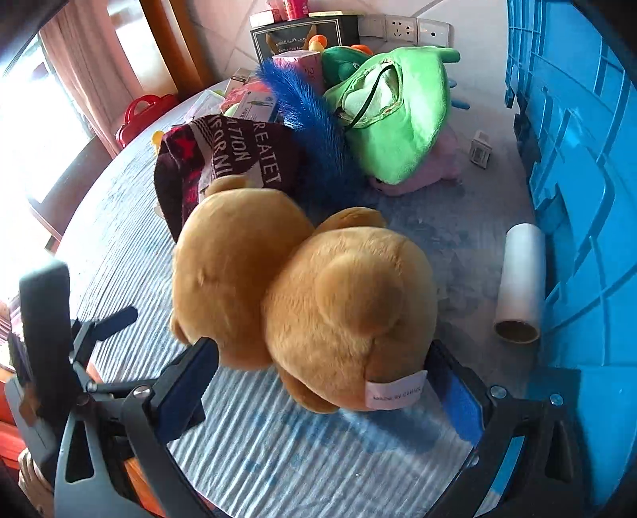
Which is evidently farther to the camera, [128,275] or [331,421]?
[128,275]

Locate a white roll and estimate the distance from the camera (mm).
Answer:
(522, 279), 141 mm

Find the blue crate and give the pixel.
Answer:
(577, 159)

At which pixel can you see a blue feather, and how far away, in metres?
(306,119), 0.238 metres

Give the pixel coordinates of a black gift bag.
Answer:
(302, 38)

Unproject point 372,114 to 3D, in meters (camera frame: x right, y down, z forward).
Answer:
(0.055, -0.156, 0.207)

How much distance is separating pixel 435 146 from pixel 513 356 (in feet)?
0.659

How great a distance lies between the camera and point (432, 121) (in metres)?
0.147

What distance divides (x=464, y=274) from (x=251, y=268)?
0.182m

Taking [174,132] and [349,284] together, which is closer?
[349,284]

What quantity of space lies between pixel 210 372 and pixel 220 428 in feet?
0.379

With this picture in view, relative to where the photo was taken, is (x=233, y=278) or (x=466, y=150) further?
(x=466, y=150)

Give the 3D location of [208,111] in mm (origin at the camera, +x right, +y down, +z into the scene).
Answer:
(-233, -336, 403)

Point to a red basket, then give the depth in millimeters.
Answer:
(139, 111), 619 millimeters

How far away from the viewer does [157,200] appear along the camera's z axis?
329 mm

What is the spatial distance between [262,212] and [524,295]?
191mm

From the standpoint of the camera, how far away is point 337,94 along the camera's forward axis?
0.244 meters

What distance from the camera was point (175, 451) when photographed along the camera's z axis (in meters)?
0.151

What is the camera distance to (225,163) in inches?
8.33

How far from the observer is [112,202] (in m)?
0.381

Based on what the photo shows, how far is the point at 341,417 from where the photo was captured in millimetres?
157

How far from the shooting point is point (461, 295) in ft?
0.609

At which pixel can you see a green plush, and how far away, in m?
(398, 116), 0.183 m
